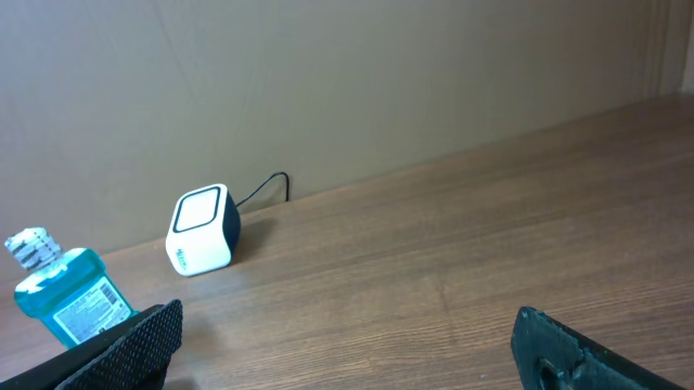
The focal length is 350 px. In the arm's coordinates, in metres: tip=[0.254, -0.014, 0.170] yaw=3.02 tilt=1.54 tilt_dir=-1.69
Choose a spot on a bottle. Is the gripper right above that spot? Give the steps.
Bottle: pixel (68, 296)
Where the gripper would land: below the picture
Offset right in the picture ≈ -0.311 m
Offset up in the picture ≈ 0.194 m
Picture right, in the arm's axes = (cos(yaw), sin(yaw)) = (cos(3.02), sin(3.02)) = (-0.993, 0.121)
Picture up, in the arm's axes = (-sin(yaw), cos(yaw)) = (-0.121, -0.993)
Move = offset right * picture right + offset up * picture up = -0.311 * (-0.993, 0.121) + 0.194 * (-0.121, -0.993) = (0.285, -0.230) m
Target = tip + move = (0.254, -0.014) + (0.285, -0.230) = (0.539, -0.244) m
Distance to move = sqrt(0.285^2 + (-0.230)^2) = 0.366 m
Lined up (within 0.02 m)? 0.366 >= 0.02, so no
